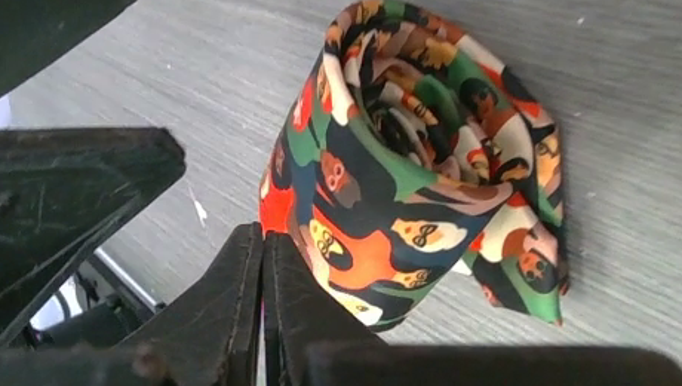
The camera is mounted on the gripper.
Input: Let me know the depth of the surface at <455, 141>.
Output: About 0.195 metres.
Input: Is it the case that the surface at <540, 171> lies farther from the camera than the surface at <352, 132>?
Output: Yep.
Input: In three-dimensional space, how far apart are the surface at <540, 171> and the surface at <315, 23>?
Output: About 0.106 metres.
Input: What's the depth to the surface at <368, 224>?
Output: About 0.166 metres.
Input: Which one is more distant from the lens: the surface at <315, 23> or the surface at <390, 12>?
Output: The surface at <315, 23>.
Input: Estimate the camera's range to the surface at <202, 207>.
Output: About 0.360 metres.
